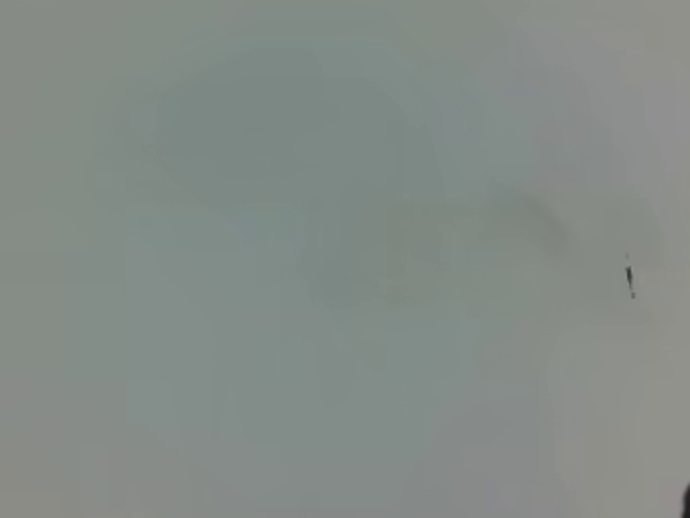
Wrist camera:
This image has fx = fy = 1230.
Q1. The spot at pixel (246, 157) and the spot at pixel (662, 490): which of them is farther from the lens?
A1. The spot at pixel (246, 157)

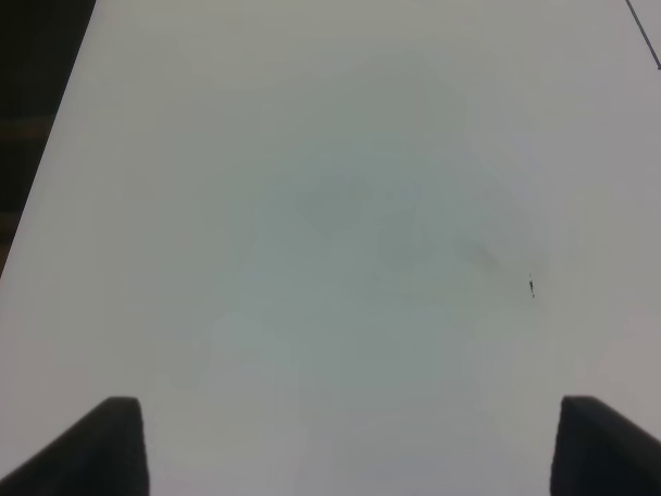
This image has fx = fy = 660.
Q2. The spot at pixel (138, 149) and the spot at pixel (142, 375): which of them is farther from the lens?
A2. The spot at pixel (138, 149)

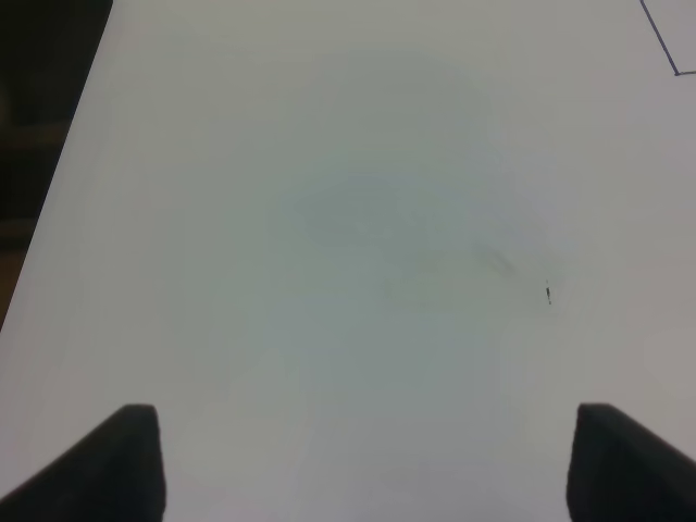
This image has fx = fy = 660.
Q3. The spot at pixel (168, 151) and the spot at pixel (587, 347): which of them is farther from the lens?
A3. The spot at pixel (168, 151)

